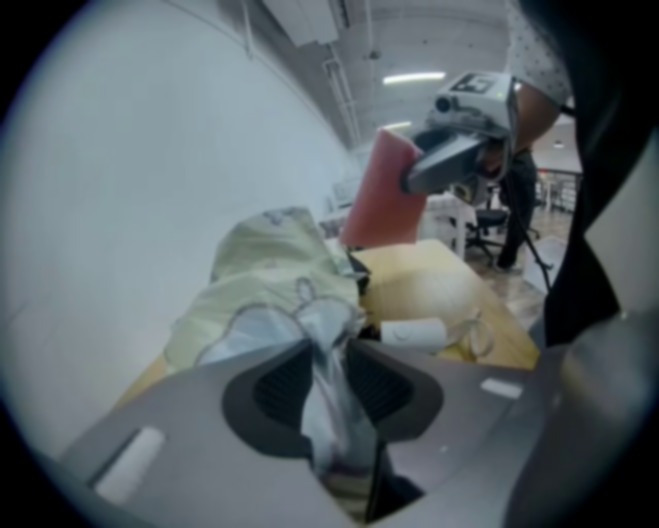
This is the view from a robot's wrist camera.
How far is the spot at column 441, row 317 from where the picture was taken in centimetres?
In camera coordinates, the spot at column 441, row 317 has a depth of 16.3 centimeters.
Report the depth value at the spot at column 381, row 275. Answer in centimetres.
In camera coordinates, the spot at column 381, row 275 has a depth of 29.2 centimeters.
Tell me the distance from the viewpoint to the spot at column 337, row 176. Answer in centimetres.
The photo places the spot at column 337, row 176 at a depth of 223.8 centimeters.
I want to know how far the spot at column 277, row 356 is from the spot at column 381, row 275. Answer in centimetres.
The actual distance between the spot at column 277, row 356 and the spot at column 381, row 275 is close to 25.2 centimeters.
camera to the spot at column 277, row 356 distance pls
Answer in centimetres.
The camera's distance to the spot at column 277, row 356 comes out to 7.9 centimeters.
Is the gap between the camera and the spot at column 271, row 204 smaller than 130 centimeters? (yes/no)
yes
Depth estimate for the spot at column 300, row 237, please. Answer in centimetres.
Seen from the camera, the spot at column 300, row 237 lies at a depth of 16.8 centimeters.
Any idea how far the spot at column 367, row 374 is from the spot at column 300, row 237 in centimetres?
As the crow flies, the spot at column 367, row 374 to the spot at column 300, row 237 is 14.1 centimeters.
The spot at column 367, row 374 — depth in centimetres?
Looking through the camera, the spot at column 367, row 374 is about 8.0 centimeters away.
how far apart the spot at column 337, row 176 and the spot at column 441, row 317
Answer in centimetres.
The segment joining the spot at column 337, row 176 and the spot at column 441, row 317 has a length of 249.6 centimeters.
